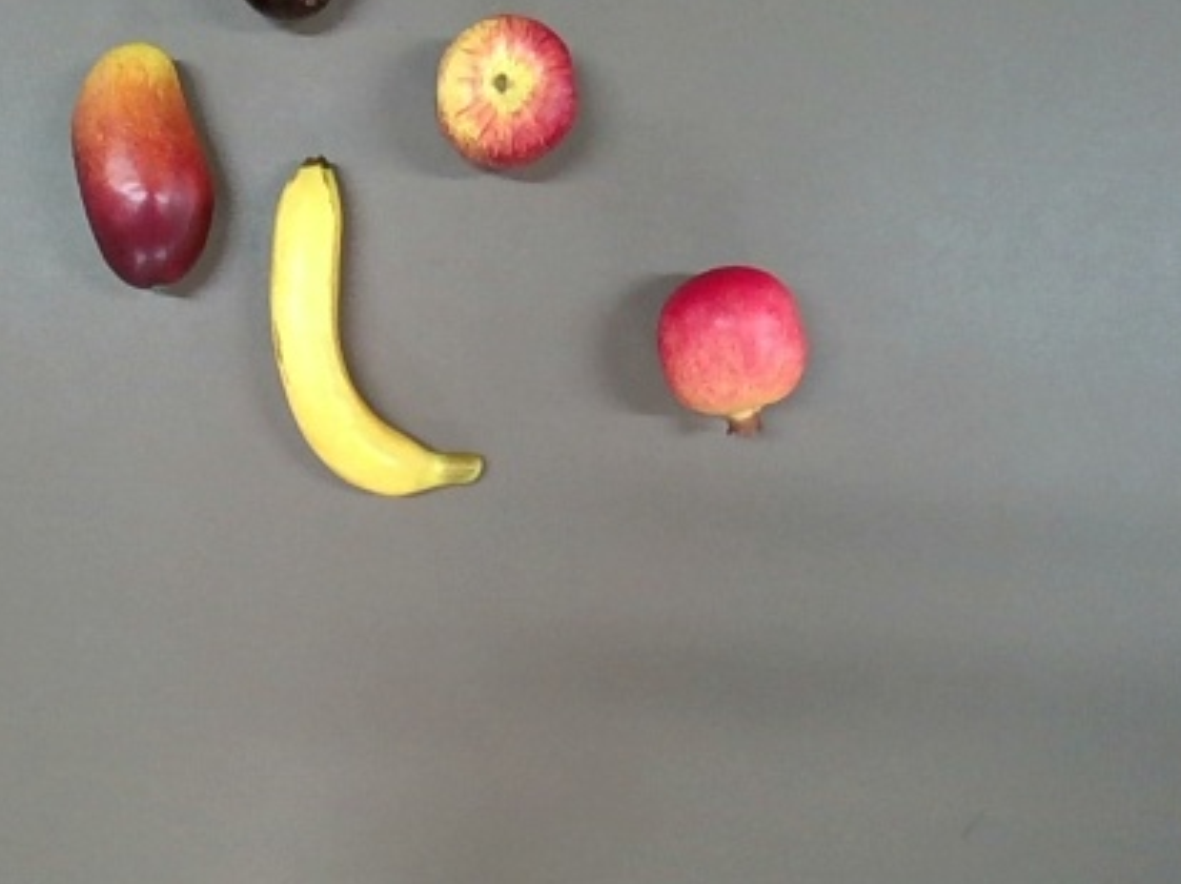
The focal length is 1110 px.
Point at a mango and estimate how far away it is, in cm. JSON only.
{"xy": [138, 153], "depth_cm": 55.1}
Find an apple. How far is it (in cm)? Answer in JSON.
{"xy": [507, 67], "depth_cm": 53.7}
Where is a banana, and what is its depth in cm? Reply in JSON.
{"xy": [350, 436], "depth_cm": 59.9}
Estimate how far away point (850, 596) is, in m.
0.647
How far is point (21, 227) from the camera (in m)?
0.610
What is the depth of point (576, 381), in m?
0.626
